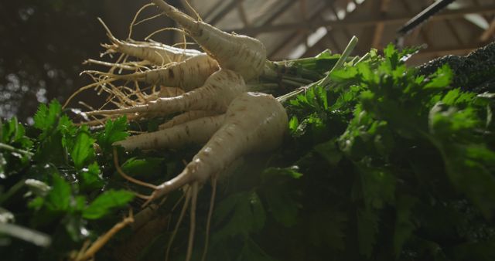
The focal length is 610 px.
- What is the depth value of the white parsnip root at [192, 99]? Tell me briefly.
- Roughly 0.657m.
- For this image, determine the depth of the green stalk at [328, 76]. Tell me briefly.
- That's 0.675m.
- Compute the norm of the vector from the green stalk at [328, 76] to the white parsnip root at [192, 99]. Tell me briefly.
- It comes to 0.151m.
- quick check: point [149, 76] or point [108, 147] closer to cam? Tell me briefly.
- The nearer one is point [108, 147].
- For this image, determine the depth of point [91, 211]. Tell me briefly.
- It's 0.465m away.
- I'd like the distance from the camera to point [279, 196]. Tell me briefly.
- Depth: 0.524m.
